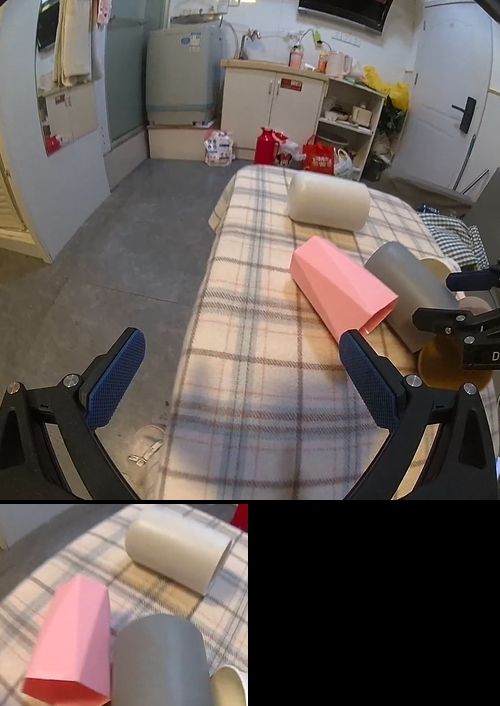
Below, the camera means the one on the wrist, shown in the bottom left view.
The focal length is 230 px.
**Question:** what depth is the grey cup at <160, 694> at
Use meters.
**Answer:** 0.123 meters

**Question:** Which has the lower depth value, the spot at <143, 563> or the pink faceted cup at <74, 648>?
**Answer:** the pink faceted cup at <74, 648>

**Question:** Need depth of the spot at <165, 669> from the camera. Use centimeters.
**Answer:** 13.2 centimeters

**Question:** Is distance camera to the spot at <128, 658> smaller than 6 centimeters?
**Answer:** no

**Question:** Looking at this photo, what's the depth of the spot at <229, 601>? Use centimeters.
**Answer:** 25.0 centimeters

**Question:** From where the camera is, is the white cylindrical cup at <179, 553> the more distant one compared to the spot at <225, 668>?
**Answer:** yes

